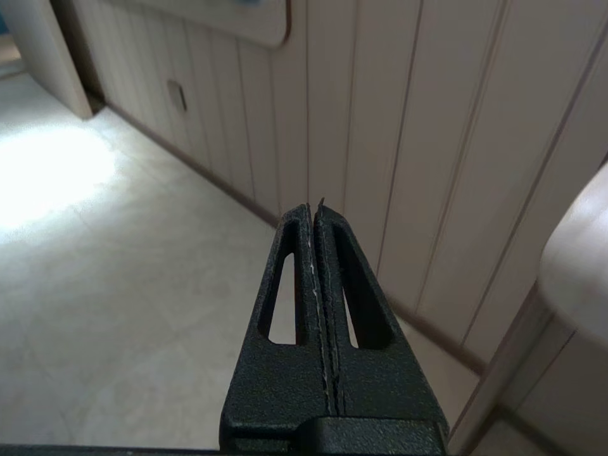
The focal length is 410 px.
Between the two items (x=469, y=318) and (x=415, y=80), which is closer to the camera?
(x=415, y=80)

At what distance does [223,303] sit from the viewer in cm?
119.0

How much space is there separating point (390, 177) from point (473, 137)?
21.0cm

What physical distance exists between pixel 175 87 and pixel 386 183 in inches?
37.00

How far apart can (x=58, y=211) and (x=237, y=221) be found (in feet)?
2.40

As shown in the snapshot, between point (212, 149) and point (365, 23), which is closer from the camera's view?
point (365, 23)

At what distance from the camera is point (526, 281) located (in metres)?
0.76

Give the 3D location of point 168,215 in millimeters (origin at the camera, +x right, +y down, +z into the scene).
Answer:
(-512, -49, 1529)

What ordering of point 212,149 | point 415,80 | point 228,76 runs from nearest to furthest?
point 415,80, point 228,76, point 212,149

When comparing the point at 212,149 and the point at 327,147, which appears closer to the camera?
the point at 327,147

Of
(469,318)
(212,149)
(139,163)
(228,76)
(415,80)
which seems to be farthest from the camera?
(139,163)

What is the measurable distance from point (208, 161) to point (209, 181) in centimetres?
12.2

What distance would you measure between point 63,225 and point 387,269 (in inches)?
47.82

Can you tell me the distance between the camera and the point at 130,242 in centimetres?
141.3

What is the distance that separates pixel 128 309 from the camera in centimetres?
118.4

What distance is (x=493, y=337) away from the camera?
88.2 centimetres

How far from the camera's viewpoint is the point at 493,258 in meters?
0.78

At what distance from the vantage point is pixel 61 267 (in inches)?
52.22

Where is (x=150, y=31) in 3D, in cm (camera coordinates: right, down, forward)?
(-53.0, -67.6, 139.1)

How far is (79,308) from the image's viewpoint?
1191mm

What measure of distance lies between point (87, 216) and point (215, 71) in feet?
2.56

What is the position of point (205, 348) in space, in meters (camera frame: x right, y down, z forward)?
(-0.262, 0.321, 1.074)

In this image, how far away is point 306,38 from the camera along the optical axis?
2.862 feet
